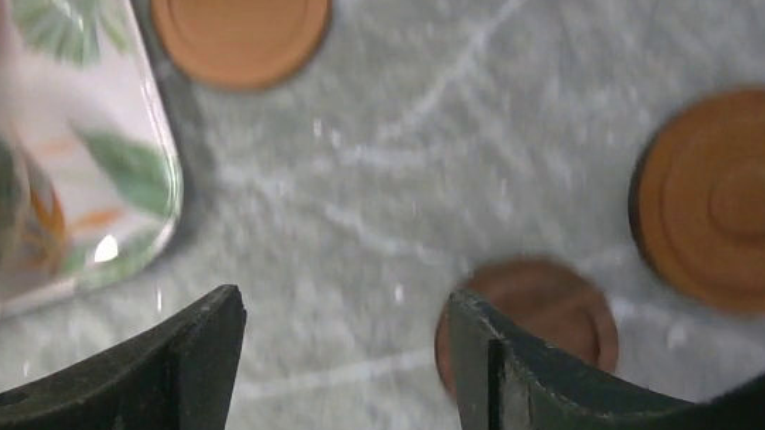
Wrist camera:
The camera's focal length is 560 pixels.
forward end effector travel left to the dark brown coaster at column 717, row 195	0.10 m
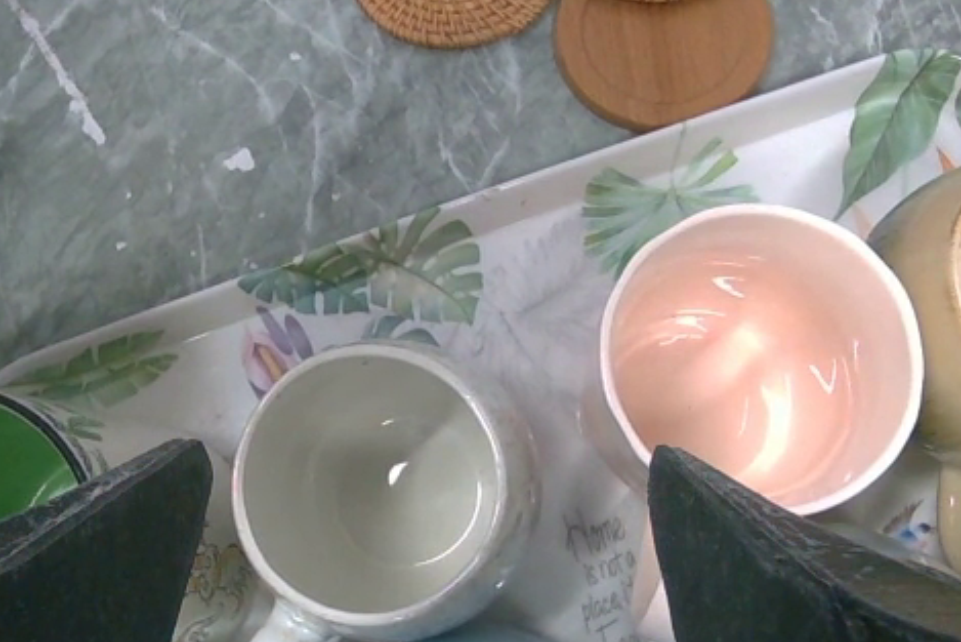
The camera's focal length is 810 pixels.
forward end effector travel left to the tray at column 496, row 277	0.15 m
